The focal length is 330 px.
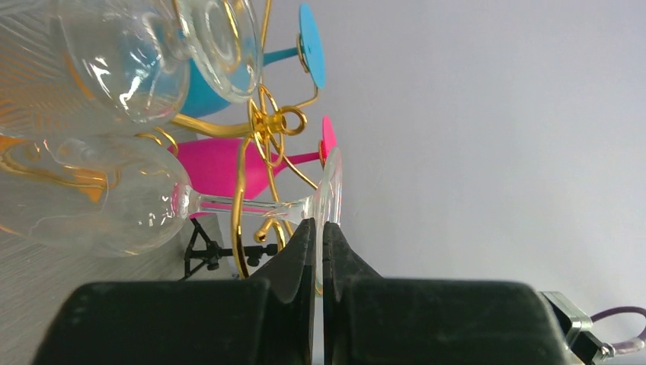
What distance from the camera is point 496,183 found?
656 mm

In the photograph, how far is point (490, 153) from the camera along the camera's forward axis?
64.4 cm

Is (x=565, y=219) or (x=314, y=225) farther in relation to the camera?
(x=565, y=219)

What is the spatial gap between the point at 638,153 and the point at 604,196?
9.1cm

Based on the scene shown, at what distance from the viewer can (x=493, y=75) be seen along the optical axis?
0.607m

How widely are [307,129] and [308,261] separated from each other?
0.622m

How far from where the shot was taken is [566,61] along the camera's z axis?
578 mm

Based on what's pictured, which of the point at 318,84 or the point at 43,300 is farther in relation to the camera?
the point at 43,300

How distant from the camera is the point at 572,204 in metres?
0.638

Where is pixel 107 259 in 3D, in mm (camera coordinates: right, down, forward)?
(-298, 106, 450)

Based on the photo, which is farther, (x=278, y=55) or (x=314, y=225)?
(x=278, y=55)

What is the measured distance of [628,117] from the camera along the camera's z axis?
0.581 m

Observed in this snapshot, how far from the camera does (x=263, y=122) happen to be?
0.226 metres

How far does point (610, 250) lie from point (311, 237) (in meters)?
0.790

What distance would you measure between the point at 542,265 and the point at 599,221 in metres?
0.134

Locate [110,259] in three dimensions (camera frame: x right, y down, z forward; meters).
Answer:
(-0.297, 0.107, 0.455)

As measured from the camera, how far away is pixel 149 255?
52.9 centimetres
